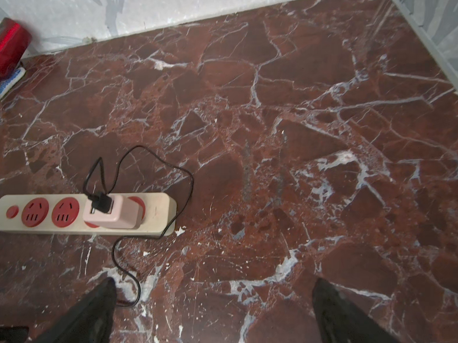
- how far is the power strip in front of gripper along the direction its pointing
I need it in mm.
- Roughly 148 mm ahead of the tips.
- The gripper must shift which way to line up with the power strip, left or right?
- From what I can see, left.
